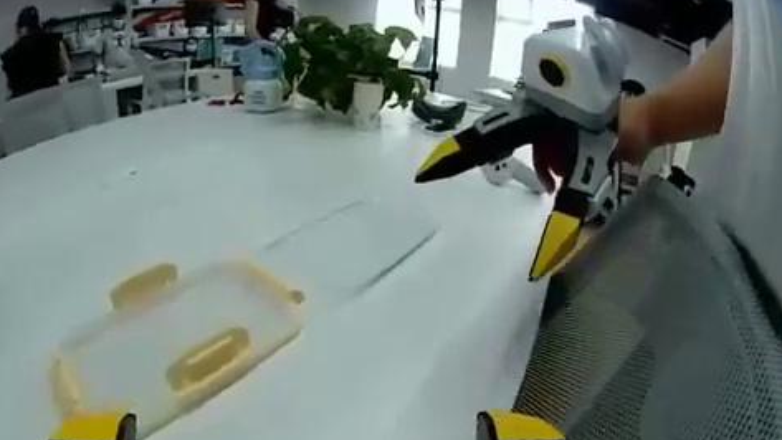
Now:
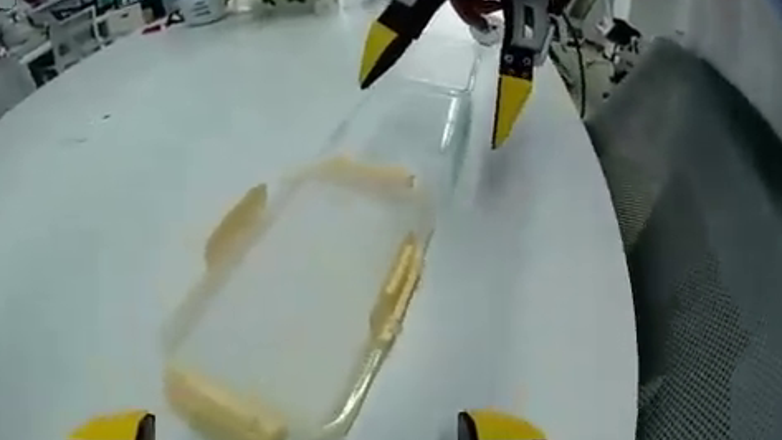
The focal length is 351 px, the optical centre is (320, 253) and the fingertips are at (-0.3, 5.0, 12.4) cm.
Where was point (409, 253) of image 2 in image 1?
[226, 343]
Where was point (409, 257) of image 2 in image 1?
[225, 346]
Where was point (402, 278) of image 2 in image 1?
[212, 359]
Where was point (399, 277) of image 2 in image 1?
[206, 356]
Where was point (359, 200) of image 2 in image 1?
[250, 300]
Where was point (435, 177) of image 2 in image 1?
[328, 298]
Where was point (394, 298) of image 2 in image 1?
[199, 371]
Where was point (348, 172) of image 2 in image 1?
[253, 275]
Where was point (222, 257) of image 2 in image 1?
[127, 305]
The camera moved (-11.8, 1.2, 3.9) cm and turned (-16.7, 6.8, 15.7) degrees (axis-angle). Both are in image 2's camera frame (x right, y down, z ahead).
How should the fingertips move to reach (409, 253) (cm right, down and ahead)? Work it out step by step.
Same point in image 1: (226, 343)
Lens distortion: small
Without the rotation = (226, 343) rotated by (16.7, -6.8, -15.7) degrees = (199, 269)
Parallax in x = 199 - 409 = -210 px
Pixels from centre = 199 - 320 = -121 px
Depth = (focal length × move right - pixels from centre × move ahead) / parallax = (351 × (-11.8) - (-121) × 3.9) / (-210) = (-4141.8 - (-471.9)) / (-210) = -3669.9 / (-210) = 17.5 cm
Right of the camera = (x - centre x) × depth / focal length = (409 - 320) × 17.5 / 351 = 4.4 cm
Down from the camera = (y - centre y) × depth / focal length = (253 - 253) × 17.5 / 351 = 0.0 cm
From the fingertips = (right, down, depth) - fingertips = (4.4, 0.0, 17.5) - (-0.3, 5.0, 12.4) = (4.7, -5.0, 5.1) cm
If I closed now, would that point be between the fingertips? no
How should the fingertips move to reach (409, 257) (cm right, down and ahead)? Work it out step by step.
Same point in image 1: (225, 346)
Lens distortion: small
Without the rotation = (225, 346) rotated by (16.7, -6.8, -15.7) degrees = (199, 272)
Parallax in x = 199 - 409 = -210 px
Pixels from centre = 199 - 320 = -121 px
Depth = (focal length × move right - pixels from centre × move ahead) / parallax = (351 × (-11.8) - (-121) × 3.9) / (-210) = (-4141.8 - (-471.9)) / (-210) = -3669.9 / (-210) = 17.5 cm
Right of the camera = (x - centre x) × depth / focal length = (409 - 320) × 17.5 / 351 = 4.4 cm
Down from the camera = (y - centre y) × depth / focal length = (257 - 253) × 17.5 / 351 = 0.2 cm
From the fingertips = (right, down, depth) - fingertips = (4.4, 0.2, 17.5) - (-0.3, 5.0, 12.4) = (4.7, -4.8, 5.1) cm
If I closed now, would that point be between the fingertips? no
